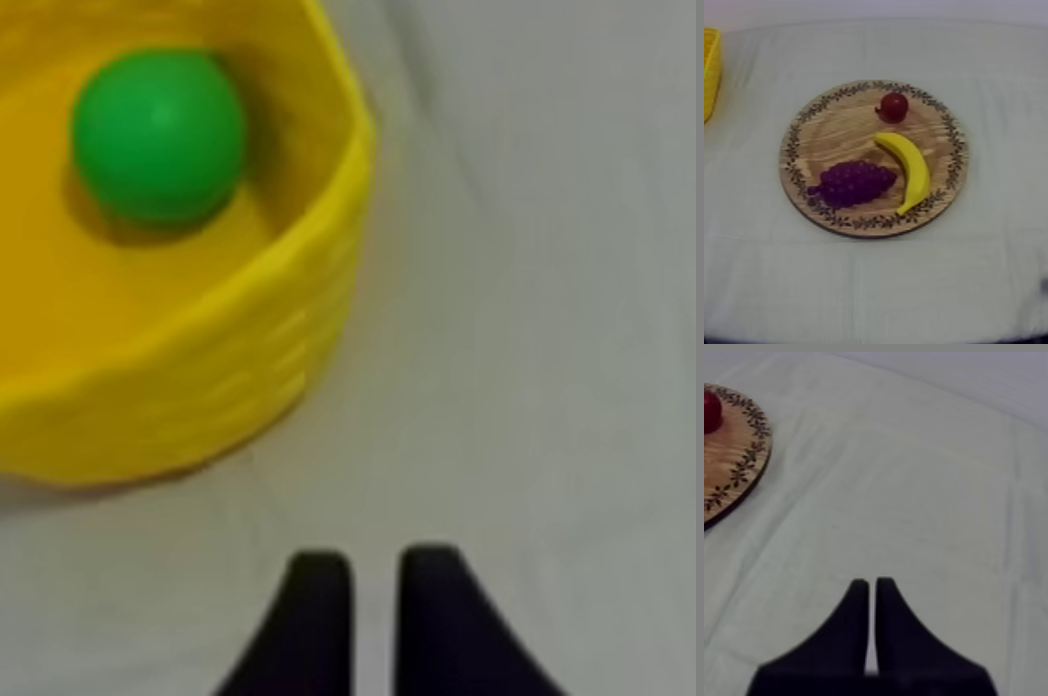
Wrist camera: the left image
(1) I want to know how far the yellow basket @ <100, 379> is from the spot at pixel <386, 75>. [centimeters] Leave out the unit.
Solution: 23.4
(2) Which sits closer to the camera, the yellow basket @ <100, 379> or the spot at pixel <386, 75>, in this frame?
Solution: yellow basket @ <100, 379>
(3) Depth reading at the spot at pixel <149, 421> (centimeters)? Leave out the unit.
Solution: 38.1
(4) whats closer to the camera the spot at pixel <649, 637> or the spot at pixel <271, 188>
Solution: spot at pixel <649, 637>
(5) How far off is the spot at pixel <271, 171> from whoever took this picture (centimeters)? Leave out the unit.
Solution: 48.0
